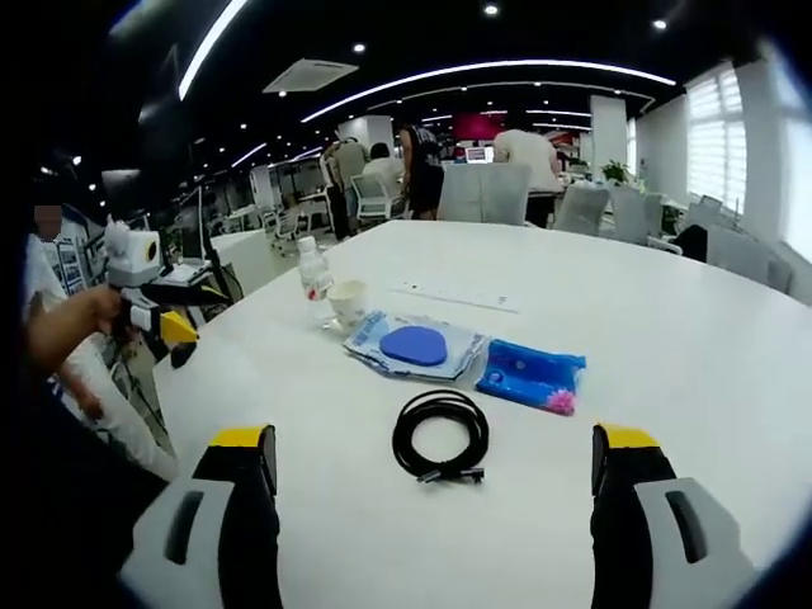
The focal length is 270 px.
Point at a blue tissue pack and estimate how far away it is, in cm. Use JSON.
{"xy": [523, 374], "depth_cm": 33.7}
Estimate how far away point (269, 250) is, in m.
2.089
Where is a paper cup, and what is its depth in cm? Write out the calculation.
Pixel: (348, 294)
Opposite edges: (334, 311), (366, 298)
Size in the image = sqrt((366 - 334)**2 + (311 - 298)**2) = 35 px
Actual size ~ 6.0 cm
Distance = focal length * actual size / size in the image = 270 * 6.0 / 35 = 46.3 cm
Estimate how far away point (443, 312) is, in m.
0.520
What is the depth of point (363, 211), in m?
2.868
